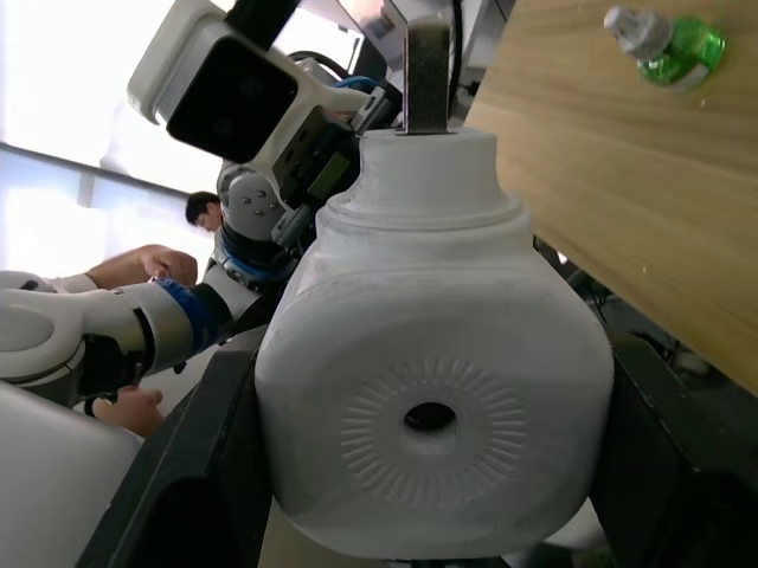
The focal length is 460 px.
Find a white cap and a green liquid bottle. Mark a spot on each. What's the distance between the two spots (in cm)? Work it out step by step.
White cap: pixel (643, 34), depth ≈ 28.8 cm
Green liquid bottle: pixel (678, 52), depth ≈ 29.4 cm
Difference across the image ≈ 2.7 cm
Depth difference = 29.4 − 28.8 = 0.6 cm
Straight-line distance = √(difference across the image² + depth difference²) = √(2.7² + 0.6²) = 2.8 cm
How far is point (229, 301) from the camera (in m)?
0.343
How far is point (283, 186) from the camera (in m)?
0.178
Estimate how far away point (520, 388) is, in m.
0.071
